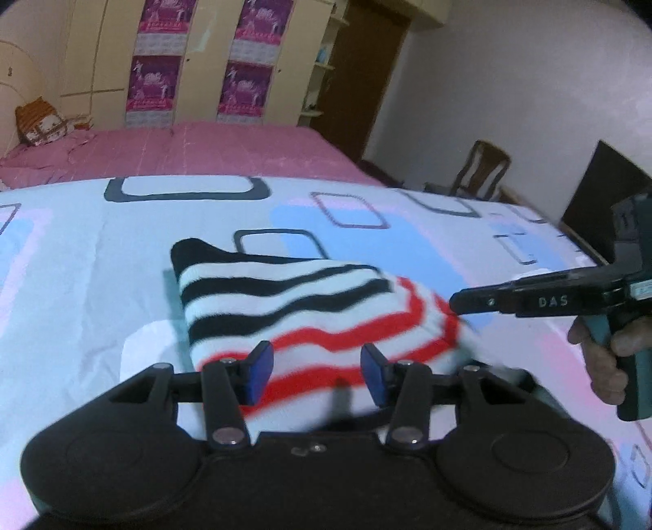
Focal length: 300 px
Let me check the distance from the small striped garment located at (310, 314) to the spot at pixel (342, 247). No need to be exact. Answer: about 0.2 m
Let me check the distance from the spot at pixel (212, 46) to the bedsheet located at (81, 285). No need to be exact. Answer: about 2.3 m
Let me check the distance from the spot at pixel (481, 140) to the spot at pixel (283, 416). No need to be exact. Answer: about 2.8 m
Let me check the distance from the spot at pixel (389, 59) to the spot at pixel (310, 120). No need to be exact. Answer: about 1.2 m
Where along the depth axis is the small striped garment located at (310, 314), counting from the camera? No need to be exact. Answer: about 0.2 m
Guess how far the spot at pixel (342, 247) is from the lens. No need to be exact. Answer: about 0.4 m
